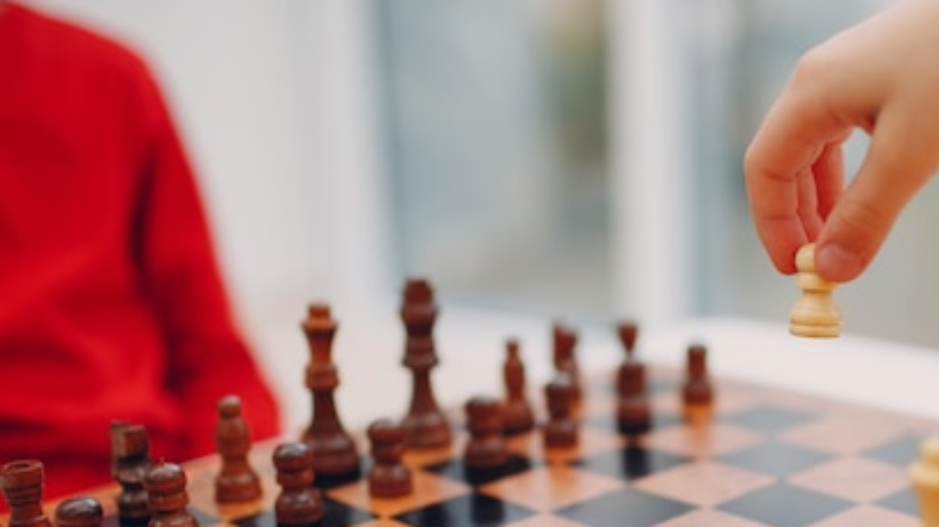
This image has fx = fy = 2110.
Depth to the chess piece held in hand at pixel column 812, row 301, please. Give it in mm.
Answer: 770 mm
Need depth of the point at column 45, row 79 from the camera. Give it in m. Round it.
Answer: 1.00 m
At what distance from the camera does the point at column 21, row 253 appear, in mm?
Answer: 986 mm
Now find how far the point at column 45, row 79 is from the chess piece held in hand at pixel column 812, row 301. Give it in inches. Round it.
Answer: 17 in
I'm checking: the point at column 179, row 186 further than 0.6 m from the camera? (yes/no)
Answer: yes
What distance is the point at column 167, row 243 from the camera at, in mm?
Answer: 1032 mm
